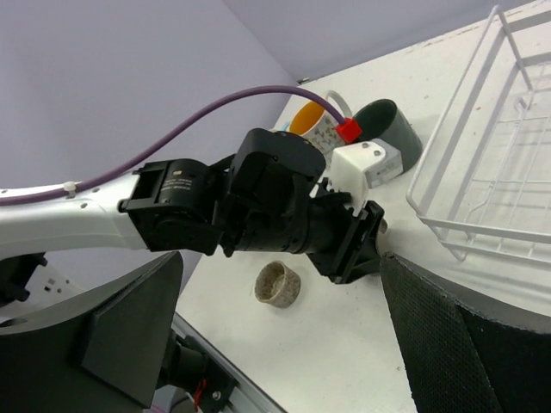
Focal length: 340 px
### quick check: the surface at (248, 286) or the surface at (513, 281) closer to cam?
The surface at (513, 281).

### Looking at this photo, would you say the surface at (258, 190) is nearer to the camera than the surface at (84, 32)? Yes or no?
Yes.

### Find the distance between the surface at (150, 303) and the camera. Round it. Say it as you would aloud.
Eleven centimetres.

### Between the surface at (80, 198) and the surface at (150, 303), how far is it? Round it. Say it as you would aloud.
Twenty-two centimetres.

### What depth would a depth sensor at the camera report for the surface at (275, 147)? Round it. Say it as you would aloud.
Twenty-seven centimetres.

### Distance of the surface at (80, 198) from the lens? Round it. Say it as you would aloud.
Twenty-nine centimetres.

